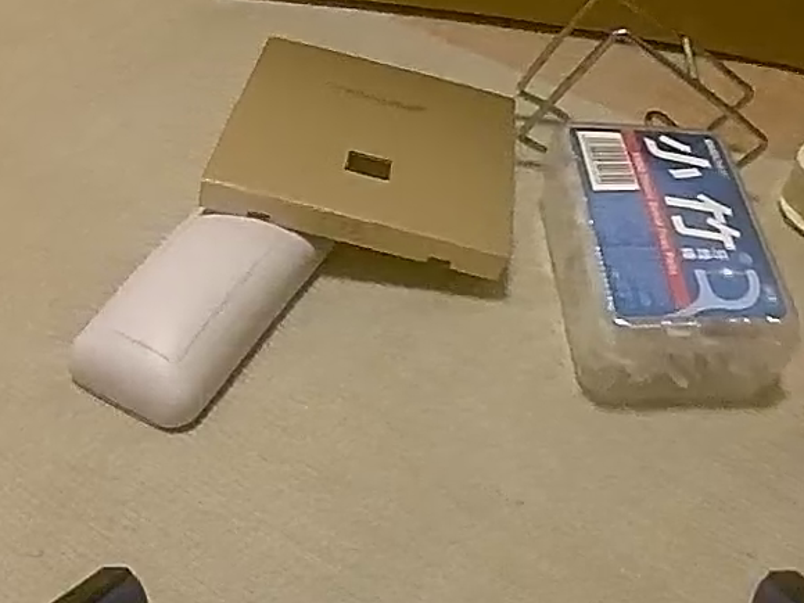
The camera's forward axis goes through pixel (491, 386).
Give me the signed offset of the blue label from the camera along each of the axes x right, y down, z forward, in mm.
(56, -18, 267)
